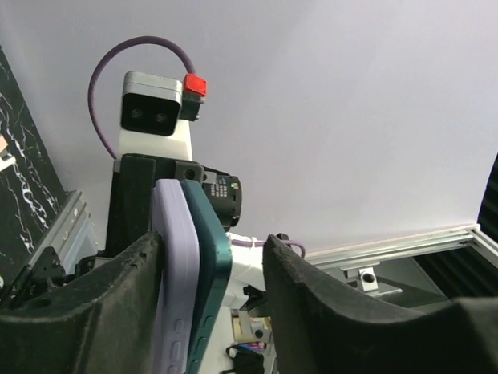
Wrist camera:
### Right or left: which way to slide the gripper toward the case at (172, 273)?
Left

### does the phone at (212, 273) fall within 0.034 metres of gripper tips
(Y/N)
Y

